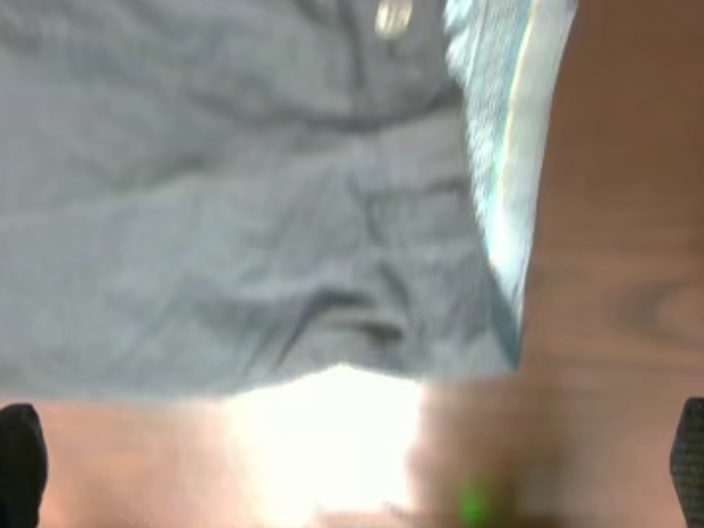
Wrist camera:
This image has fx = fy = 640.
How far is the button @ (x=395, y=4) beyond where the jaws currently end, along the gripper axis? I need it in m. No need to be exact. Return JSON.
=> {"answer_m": 0.22}
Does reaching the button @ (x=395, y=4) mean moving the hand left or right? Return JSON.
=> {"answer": "right"}
